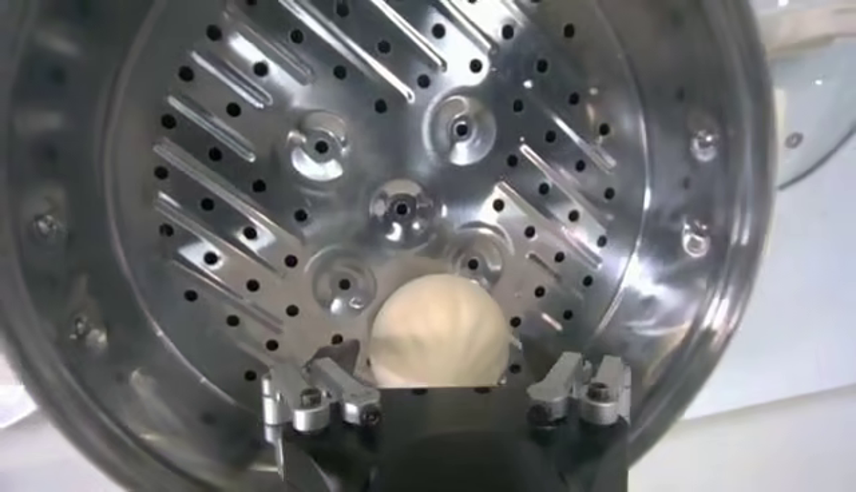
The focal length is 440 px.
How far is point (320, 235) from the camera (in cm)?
23.3
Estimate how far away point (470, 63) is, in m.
0.226
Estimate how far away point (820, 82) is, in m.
0.438
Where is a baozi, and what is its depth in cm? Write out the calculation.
Location: (438, 334)
Endpoints: (371, 330), (511, 330)
Apparent span = 511 - 371 = 140 px
True span ≈ 7.9 cm
Distance = focal length × true span / apparent span = 440 × 7.9 / 140 = 24.8 cm
